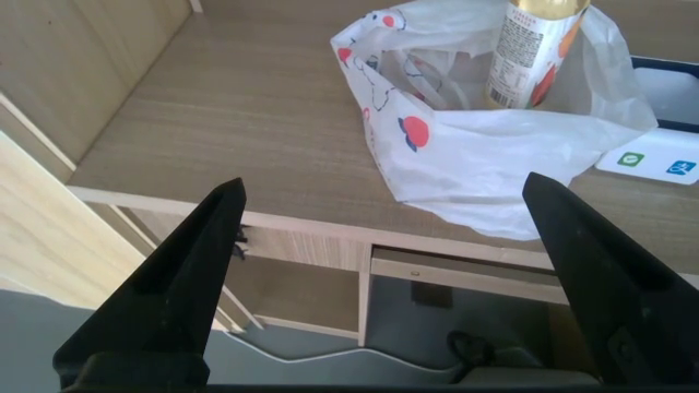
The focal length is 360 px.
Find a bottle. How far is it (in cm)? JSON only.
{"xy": [542, 21], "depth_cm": 32.4}
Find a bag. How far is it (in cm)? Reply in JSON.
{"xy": [457, 152], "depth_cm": 28.2}
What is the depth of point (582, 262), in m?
0.10
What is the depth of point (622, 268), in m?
0.08
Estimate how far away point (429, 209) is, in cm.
33.2
